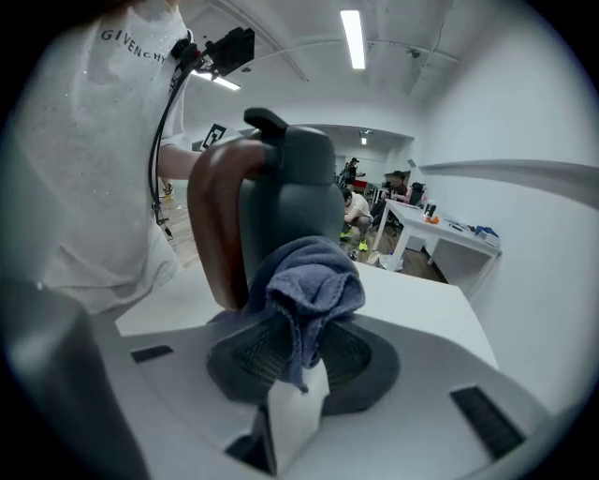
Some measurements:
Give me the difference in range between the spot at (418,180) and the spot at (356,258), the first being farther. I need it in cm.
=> roughly 67 centimetres
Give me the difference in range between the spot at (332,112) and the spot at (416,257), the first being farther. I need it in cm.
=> roughly 97 centimetres
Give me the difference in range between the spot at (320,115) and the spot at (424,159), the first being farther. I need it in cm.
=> roughly 80 centimetres
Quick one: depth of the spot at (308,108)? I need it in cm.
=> roughly 300 centimetres
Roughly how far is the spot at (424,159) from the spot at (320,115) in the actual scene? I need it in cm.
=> roughly 275 centimetres
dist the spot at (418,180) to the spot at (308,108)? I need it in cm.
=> roughly 333 centimetres
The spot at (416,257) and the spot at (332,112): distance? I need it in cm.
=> roughly 379 centimetres
